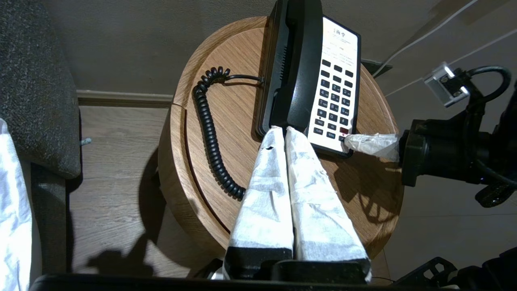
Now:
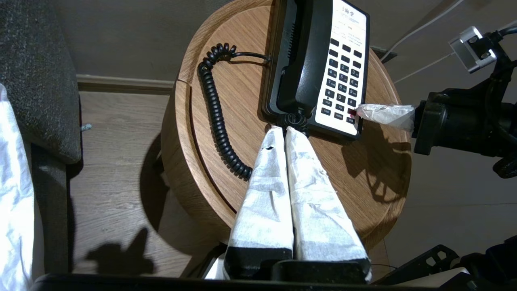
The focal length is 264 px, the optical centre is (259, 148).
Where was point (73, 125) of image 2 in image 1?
[72, 141]
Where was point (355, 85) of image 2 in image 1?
[347, 104]
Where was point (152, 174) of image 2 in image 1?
[151, 187]
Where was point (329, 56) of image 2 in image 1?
[321, 77]
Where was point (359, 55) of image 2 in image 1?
[351, 75]
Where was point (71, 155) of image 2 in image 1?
[70, 171]
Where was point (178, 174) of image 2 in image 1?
[173, 195]
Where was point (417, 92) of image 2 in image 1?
[413, 102]
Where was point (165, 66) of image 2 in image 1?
[164, 81]
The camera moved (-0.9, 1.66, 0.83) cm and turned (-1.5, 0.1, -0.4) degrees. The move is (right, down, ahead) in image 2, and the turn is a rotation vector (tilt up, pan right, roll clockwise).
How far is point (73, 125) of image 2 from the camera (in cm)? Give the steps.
Same point in image 1: (72, 141)
Lens distortion: small
Corrected for the turn = (72, 141) rotated by (1.5, -0.1, 0.4) degrees = (71, 133)
Shift in y = 133 - 125 = 8 px, too small to triangulate
Depth by eye ≈ 56.3 cm
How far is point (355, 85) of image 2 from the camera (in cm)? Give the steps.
Same point in image 1: (347, 104)
Lens distortion: small
Corrected for the turn = (347, 104) rotated by (1.5, -0.1, 0.4) degrees = (347, 98)
Shift in y = 98 - 85 = 13 px
Pixels from centre = 98 - 148 = -50 px
Depth = (focal length · move down - pixels from centre · move ahead) / shift = (264 · 1.66 - (-50) · 0.83) / 13 = (438.24 - (-41.5)) / 13 = 479.74 / 13 = 36.9 cm
